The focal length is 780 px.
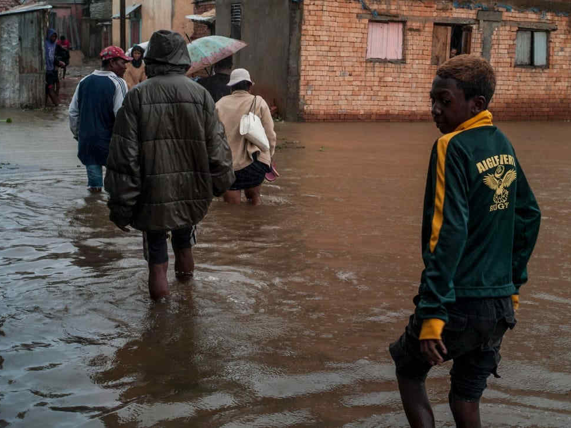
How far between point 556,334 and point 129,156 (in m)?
2.54

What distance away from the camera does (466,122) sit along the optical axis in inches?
102

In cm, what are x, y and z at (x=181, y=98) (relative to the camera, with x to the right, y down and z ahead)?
(-59, -66, 448)

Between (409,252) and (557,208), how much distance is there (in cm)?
262

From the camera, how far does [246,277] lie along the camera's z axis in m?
5.29

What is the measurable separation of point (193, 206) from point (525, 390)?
6.93 ft

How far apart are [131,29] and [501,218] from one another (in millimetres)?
35238

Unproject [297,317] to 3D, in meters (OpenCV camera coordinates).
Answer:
(0.07, 0.59, 4.49)

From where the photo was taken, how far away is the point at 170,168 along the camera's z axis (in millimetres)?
4460

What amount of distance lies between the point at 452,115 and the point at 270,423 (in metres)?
1.45

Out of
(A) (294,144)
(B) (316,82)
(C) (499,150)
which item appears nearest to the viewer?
(C) (499,150)

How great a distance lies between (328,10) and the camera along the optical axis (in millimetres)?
18536

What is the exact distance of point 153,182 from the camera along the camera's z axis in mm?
4409

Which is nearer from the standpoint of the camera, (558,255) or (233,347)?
(233,347)

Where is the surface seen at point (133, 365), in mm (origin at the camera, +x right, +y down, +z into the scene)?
(-723, 721, 3753)

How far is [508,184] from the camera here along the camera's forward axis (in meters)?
2.61

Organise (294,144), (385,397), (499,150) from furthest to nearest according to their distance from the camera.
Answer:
(294,144), (385,397), (499,150)

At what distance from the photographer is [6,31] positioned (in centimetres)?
1906

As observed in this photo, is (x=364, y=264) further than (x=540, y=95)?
No

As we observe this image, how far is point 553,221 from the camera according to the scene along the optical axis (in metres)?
7.24

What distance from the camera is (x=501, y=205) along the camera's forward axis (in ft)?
8.55

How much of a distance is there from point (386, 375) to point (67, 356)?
5.10 feet

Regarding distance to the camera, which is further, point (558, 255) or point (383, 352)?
point (558, 255)
